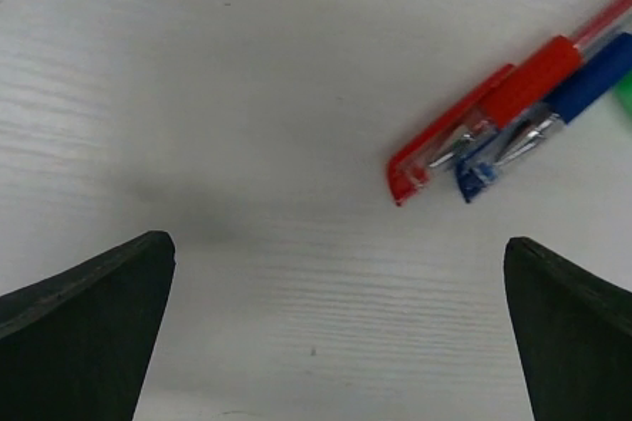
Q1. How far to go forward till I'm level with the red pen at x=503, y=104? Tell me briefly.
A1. Looks like 3.4 centimetres.

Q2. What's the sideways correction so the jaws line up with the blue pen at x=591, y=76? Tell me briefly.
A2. Best guess: 7.1 centimetres right.

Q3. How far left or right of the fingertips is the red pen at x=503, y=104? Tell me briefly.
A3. That's 4.6 centimetres right.

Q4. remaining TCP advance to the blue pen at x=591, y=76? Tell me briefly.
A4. The blue pen at x=591, y=76: 4.0 centimetres.

